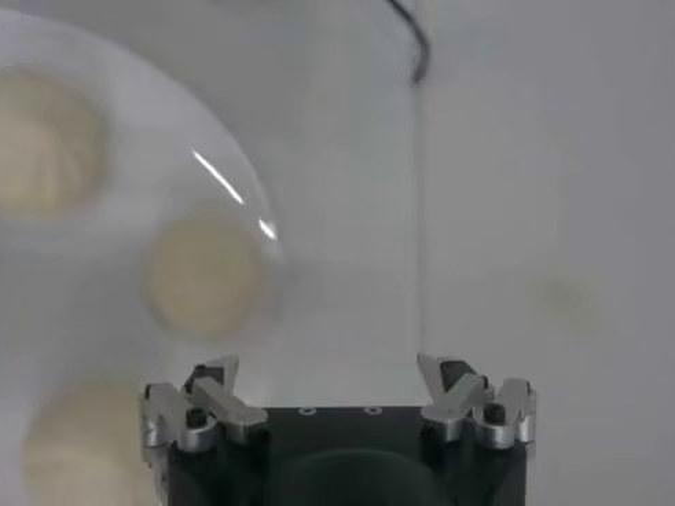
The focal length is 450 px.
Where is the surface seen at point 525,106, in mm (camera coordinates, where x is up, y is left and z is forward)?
(140, -180, 447)

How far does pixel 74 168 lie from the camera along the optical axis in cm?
27.7

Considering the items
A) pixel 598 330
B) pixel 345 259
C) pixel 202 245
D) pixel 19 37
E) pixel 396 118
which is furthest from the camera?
pixel 396 118

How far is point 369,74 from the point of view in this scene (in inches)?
19.61

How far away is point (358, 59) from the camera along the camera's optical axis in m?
0.490

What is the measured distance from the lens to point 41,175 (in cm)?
26.4

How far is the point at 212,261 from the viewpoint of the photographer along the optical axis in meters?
0.338

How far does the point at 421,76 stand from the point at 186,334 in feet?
1.263

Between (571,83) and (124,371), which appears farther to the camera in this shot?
(571,83)

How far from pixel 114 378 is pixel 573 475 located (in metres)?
0.363

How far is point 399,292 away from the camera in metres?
0.503

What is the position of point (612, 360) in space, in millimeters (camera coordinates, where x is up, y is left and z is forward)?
(-89, -225, 383)

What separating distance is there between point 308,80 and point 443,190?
0.180 m

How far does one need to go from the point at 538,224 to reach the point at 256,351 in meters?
0.276

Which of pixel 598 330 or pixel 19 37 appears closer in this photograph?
pixel 19 37

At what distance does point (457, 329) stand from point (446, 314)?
0.062 feet

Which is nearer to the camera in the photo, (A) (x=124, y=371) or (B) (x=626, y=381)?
(A) (x=124, y=371)

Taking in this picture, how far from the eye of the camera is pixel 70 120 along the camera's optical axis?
0.908 ft

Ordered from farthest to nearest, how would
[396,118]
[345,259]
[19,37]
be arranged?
[396,118] > [345,259] > [19,37]

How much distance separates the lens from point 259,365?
0.360m

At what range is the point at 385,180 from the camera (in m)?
0.507

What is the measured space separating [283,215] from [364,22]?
244mm

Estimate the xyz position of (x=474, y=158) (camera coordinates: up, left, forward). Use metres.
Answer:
(0.096, -0.140, 0.474)
